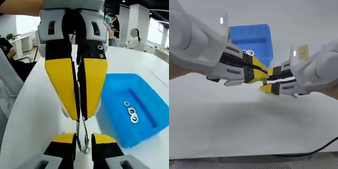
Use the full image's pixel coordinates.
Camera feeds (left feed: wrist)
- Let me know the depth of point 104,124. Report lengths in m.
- Its depth is about 0.170 meters.
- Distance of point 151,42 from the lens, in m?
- Somewhere near 3.444 meters.
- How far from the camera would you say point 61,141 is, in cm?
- I'd say 7.6 centimeters.
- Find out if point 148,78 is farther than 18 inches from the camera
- No
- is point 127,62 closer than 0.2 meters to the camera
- No
